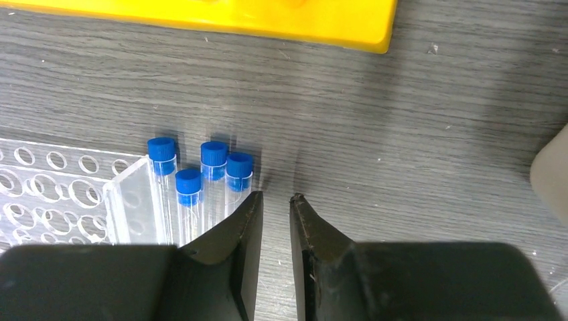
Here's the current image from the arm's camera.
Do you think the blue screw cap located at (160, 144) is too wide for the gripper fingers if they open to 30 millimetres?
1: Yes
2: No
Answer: 2
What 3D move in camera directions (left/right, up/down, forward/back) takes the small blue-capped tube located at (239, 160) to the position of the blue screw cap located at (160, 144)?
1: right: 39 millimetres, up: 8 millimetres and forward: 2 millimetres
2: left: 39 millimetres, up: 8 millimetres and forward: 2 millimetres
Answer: 2
